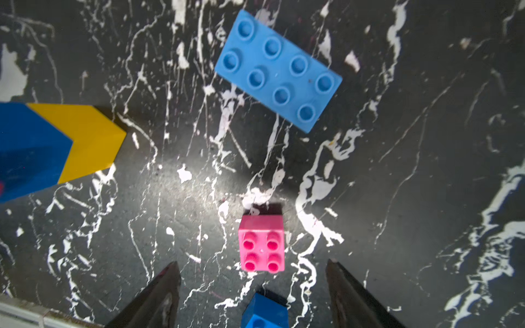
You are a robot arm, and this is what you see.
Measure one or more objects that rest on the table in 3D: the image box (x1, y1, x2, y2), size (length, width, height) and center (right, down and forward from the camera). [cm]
1. pink toy brick: [238, 215, 285, 274]; [3.2, 3.1, 2.4]; [0.0, 5.3, 13.4] cm

